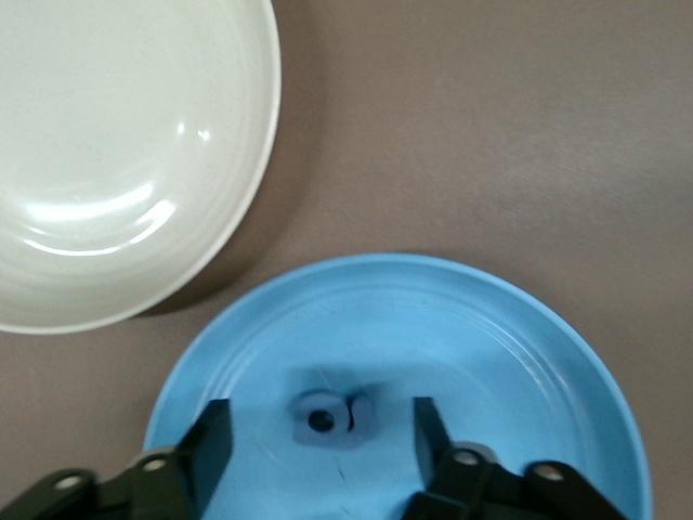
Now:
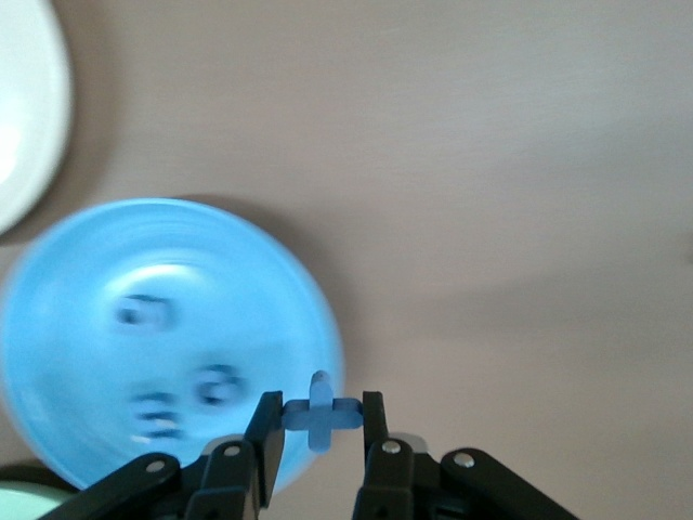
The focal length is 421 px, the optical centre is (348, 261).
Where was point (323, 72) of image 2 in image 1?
[596, 90]
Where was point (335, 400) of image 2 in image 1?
moved
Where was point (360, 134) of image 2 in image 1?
[643, 171]
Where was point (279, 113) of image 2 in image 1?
[535, 143]
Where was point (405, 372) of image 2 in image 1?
out of view
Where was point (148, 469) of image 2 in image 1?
on the gripper
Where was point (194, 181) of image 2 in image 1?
[413, 232]
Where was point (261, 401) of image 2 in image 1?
on the gripper
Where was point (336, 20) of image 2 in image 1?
[617, 23]
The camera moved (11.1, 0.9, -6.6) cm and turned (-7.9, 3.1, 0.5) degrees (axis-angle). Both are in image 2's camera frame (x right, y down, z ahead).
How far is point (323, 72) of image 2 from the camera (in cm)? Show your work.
Same point in image 1: (596, 90)
Lens distortion: small
Corrected for the turn = (596, 90) rotated by (7.9, -3.1, -0.5) degrees = (580, 22)
Shift in x = 580 - 323 = 257 px
Pixels from centre = 580 - 348 = 232 px
Depth = (focal length * move right - pixels from centre * move ahead) / shift = (421 * 11.1 - 232 * (-6.6)) / 257 = (4673.1 - (-1531.2)) / 257 = 6204.3 / 257 = 24.1 cm
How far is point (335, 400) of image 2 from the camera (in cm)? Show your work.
Same point in image 1: it moved, so can't triangulate
Depth by eye ~ 15.5 cm
